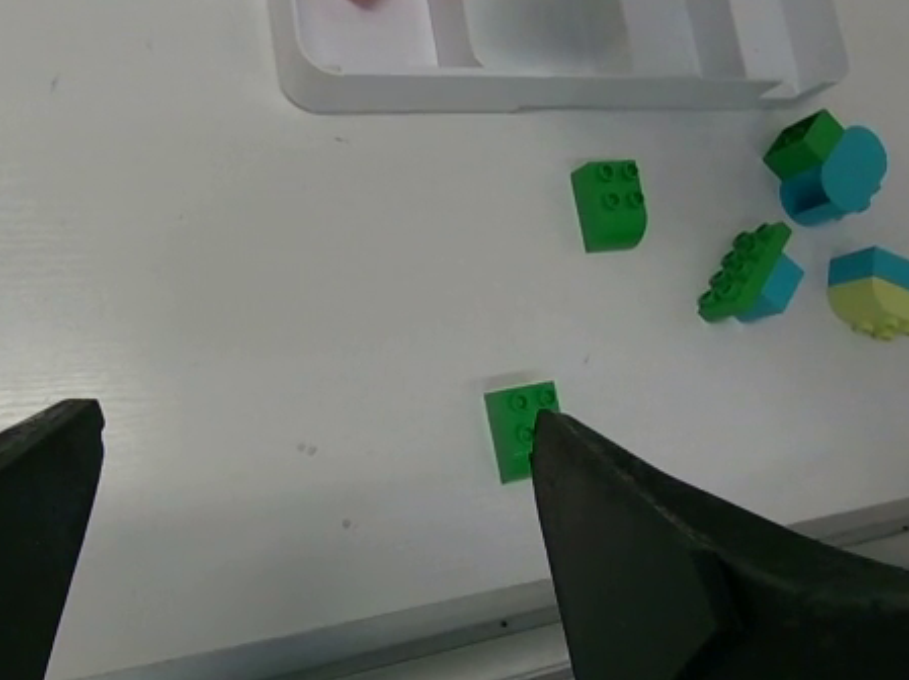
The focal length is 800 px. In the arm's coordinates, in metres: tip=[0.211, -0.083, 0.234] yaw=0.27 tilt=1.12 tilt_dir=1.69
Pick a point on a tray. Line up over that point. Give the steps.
Tray: pixel (507, 90)
Spot straight below the gripper: (182, 470)
Offset right in the picture ≈ 0.155 m
Offset up in the picture ≈ 0.200 m
Picture right, in the arm's axes = (cos(yaw), sin(yaw)) = (cos(0.27), sin(0.27)) = (0.964, 0.267)
Picture up, in the arm's axes = (-sin(yaw), cos(yaw)) = (-0.267, 0.964)
Move = offset right * picture right + offset up * picture up = 0.155 * (0.964, 0.267) + 0.200 * (-0.267, 0.964) = (0.096, 0.234) m
Target = tip + move = (0.211, -0.083) + (0.096, 0.234) = (0.307, 0.151) m
Distance to move = sqrt(0.096^2 + 0.234^2) = 0.253 m
Lined up already (within 0.02 m)? 0.253 >= 0.02, so no
